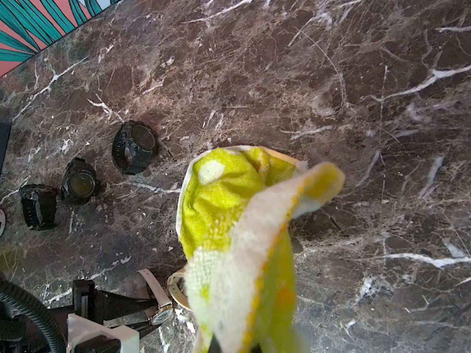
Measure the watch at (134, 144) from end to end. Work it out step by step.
True size ~ 7.7 cm
Endpoints: (119, 169), (147, 126)
Size in pixels = sqrt((147 - 119)**2 + (169 - 126)**2) = 51 px
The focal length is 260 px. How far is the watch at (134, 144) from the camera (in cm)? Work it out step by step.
Distance from the camera = focal length * true size / size in pixels = 260 * 7.7 / 51 = 39.3 cm
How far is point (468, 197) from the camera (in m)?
0.238
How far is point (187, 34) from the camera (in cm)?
41.4
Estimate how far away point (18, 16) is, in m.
0.547
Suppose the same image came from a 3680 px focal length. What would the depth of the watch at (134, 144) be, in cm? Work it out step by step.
Distance from the camera = focal length * true size / size in pixels = 3680 * 7.7 / 51 = 555.6 cm
